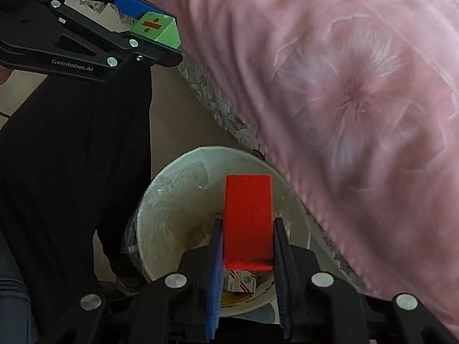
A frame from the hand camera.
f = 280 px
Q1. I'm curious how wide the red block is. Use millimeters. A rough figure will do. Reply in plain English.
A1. The true width of the red block is 20 mm.

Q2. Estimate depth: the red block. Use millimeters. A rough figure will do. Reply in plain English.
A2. From the viewpoint of this photo, the red block is 120 mm away.

